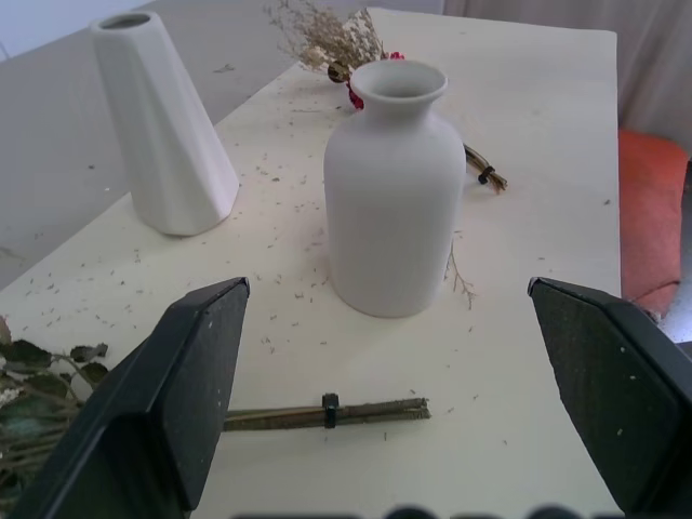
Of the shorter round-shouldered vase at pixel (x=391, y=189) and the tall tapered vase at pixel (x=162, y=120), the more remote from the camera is the tall tapered vase.
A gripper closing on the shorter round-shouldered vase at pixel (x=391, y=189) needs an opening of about 70 millimeters.
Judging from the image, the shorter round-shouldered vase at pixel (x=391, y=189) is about 142 millimeters long.
